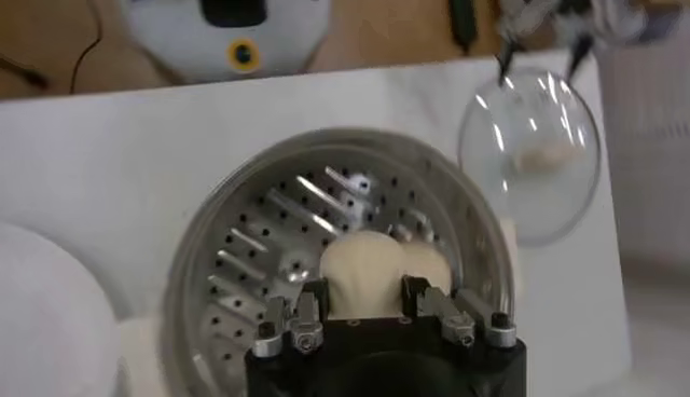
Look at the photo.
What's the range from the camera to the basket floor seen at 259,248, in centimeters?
33.5 cm
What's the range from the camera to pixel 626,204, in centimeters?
87.3 cm
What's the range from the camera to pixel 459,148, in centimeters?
55.6 cm
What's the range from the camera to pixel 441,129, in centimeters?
55.4 cm
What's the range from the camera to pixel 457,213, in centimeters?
36.6 cm
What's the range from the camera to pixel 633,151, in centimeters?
84.9 cm
